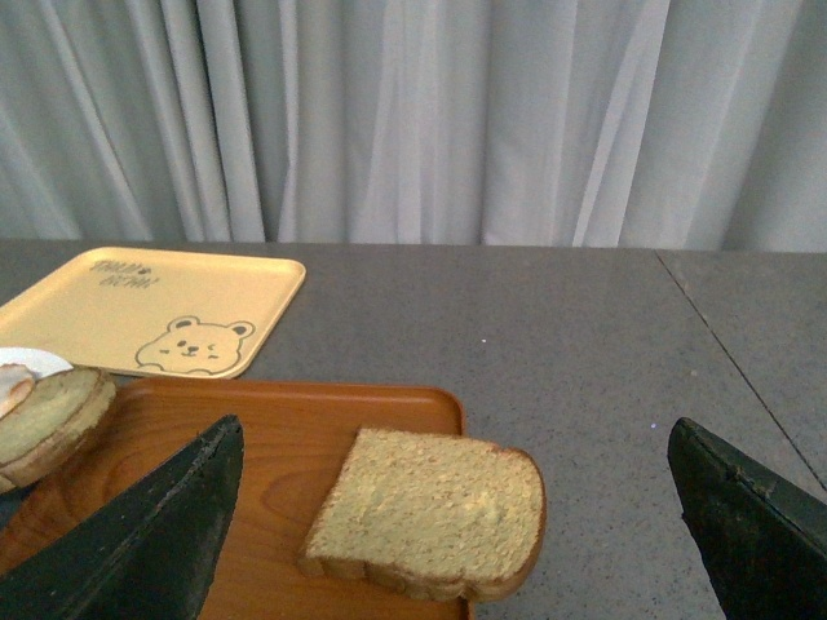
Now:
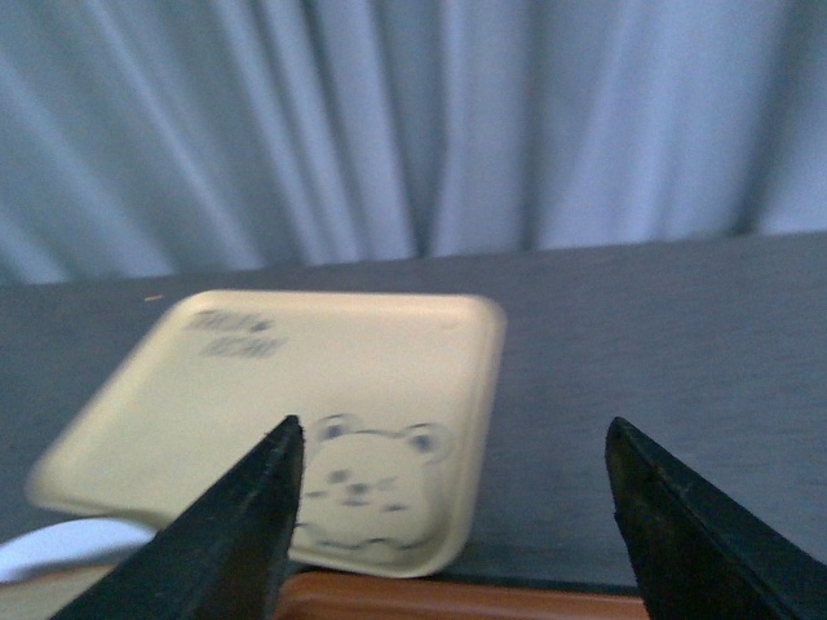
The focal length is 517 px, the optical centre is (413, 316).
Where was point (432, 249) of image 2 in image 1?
[276, 236]
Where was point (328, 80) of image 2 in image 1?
[211, 113]
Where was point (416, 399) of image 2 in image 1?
[241, 311]
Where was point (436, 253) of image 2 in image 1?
[278, 239]
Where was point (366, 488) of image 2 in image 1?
[197, 349]
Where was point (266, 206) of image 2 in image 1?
[161, 193]
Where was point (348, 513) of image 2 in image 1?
[183, 359]
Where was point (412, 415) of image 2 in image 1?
[236, 317]
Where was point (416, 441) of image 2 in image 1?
[235, 329]
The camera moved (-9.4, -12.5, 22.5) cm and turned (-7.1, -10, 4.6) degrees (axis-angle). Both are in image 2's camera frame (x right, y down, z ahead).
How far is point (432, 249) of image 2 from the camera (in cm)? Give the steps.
In image 1: (276, 236)
Lens distortion: small
Corrected for the turn = (276, 236) rotated by (7.1, 10, -4.6) degrees = (359, 180)
Parallax in x = 359 − 432 = -73 px
Pixels from centre = 359 − 413 = -54 px
Depth = (focal length × move right − pixels from centre × move ahead) ÷ parallax = (517 × (-9.4) − (-54) × 22.5) ÷ (-73) = (-4859.8 − (-1215)) ÷ (-73) = -3644.8 ÷ (-73) = 49.9 cm
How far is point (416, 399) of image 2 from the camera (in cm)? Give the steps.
In image 1: (241, 311)
Lens distortion: small
Corrected for the turn = (241, 311) rotated by (7.1, 10, -4.6) degrees = (333, 258)
Parallax in y = 258 − 399 = -141 px
Pixels from centre = 258 − 316 = -58 px
Depth = (focal length × move down − pixels from centre × move ahead) ÷ parallax = (517 × (-12.5) − (-58) × 22.5) ÷ (-141) = (-6462.5 − (-1305)) ÷ (-141) = -5157.5 ÷ (-141) = 36.6 cm
